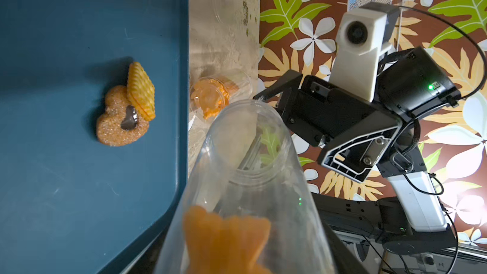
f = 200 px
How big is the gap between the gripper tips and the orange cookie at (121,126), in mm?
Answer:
137 mm
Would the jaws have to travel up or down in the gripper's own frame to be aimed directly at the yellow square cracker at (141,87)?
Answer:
Up
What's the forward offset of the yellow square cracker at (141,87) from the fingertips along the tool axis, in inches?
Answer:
4.1 in
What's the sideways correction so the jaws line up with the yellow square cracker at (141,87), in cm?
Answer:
Left by 9.1 cm
